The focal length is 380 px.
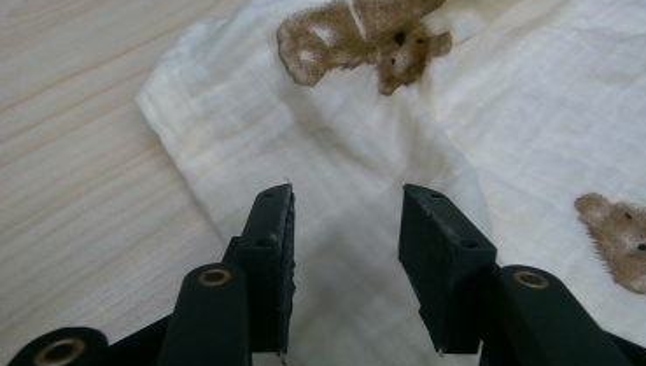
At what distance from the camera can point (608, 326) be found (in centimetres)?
11.8

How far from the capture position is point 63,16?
170 millimetres

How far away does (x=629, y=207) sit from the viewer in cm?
13.6

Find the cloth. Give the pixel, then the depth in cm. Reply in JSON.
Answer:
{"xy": [512, 114], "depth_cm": 15.2}

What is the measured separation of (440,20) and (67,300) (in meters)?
0.174

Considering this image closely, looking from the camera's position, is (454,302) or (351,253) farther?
(351,253)

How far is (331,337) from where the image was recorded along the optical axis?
0.378 feet

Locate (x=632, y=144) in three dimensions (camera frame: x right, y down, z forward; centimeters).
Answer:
(11.8, -1.5, 14.7)

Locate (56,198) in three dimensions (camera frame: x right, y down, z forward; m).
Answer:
(-0.095, 0.006, 0.132)

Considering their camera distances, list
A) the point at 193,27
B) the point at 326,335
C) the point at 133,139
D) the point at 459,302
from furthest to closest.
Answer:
the point at 193,27 > the point at 133,139 > the point at 326,335 > the point at 459,302

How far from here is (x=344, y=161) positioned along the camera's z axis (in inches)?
5.56

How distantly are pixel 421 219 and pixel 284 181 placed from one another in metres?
0.062

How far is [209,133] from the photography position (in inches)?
5.65

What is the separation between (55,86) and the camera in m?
0.153

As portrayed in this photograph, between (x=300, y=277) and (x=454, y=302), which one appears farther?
(x=300, y=277)

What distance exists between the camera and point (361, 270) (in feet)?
0.407

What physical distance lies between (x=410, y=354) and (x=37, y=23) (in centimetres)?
20.5

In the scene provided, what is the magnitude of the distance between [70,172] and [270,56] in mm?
86
